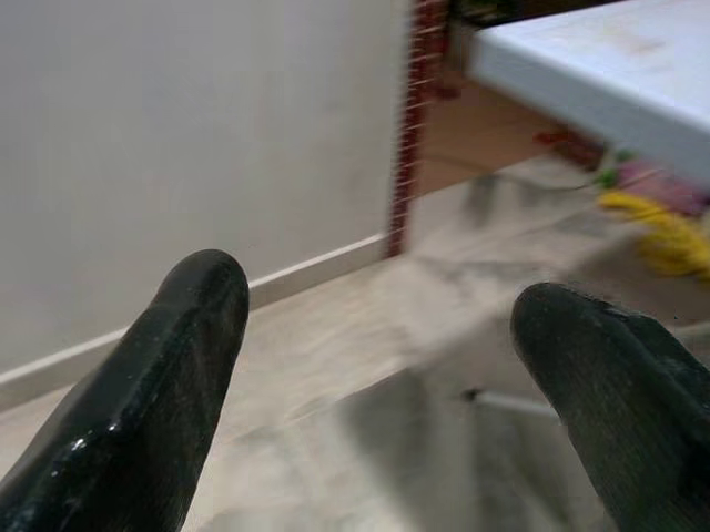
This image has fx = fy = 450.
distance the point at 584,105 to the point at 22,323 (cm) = 96.5
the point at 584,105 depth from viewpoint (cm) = 39.1
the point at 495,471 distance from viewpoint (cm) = 87.4
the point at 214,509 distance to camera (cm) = 81.8
